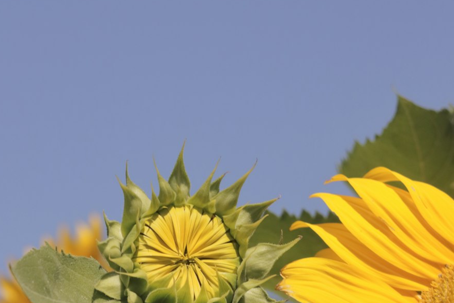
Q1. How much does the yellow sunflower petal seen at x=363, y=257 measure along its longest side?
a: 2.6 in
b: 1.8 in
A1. a

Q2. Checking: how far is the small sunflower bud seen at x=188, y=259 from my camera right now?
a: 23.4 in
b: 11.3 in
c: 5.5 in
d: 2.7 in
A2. a

